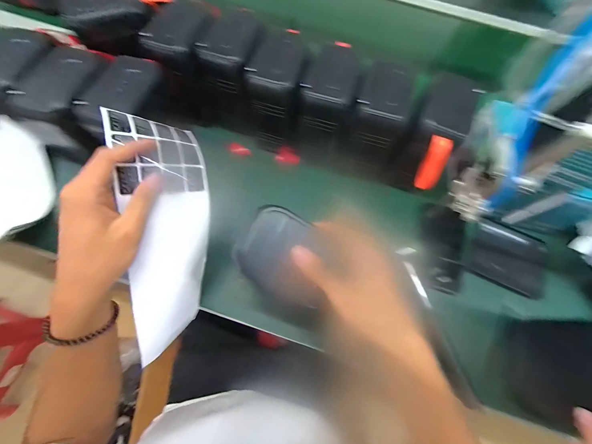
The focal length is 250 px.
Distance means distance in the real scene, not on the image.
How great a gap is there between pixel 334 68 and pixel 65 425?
0.568m

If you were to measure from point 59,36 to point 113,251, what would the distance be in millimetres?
390

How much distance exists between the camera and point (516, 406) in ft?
1.166

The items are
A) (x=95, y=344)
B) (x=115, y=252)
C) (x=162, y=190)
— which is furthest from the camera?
(x=95, y=344)

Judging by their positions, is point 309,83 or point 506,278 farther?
point 506,278

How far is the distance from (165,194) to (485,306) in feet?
1.635

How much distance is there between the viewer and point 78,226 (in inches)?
8.43

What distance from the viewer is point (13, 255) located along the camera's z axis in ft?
3.330

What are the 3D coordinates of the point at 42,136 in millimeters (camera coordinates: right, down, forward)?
(-467, -157, 467)

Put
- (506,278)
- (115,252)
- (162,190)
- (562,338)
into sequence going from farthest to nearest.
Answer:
(506,278)
(562,338)
(162,190)
(115,252)

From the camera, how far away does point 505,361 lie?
380mm

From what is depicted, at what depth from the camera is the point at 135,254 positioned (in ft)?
0.854

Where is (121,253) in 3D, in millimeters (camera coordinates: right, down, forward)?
(-170, 31, 246)

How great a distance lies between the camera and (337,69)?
359 millimetres

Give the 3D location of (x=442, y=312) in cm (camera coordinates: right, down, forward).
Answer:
(25.5, 15.8, 44.2)

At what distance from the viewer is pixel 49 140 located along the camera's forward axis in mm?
477

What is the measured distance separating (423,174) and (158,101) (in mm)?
384

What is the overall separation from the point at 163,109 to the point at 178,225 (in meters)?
0.196

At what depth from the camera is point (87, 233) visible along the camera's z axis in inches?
8.62

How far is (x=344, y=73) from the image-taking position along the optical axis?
35.8cm

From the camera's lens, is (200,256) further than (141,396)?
No

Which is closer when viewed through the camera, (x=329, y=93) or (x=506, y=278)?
(x=329, y=93)

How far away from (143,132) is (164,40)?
20.2 centimetres
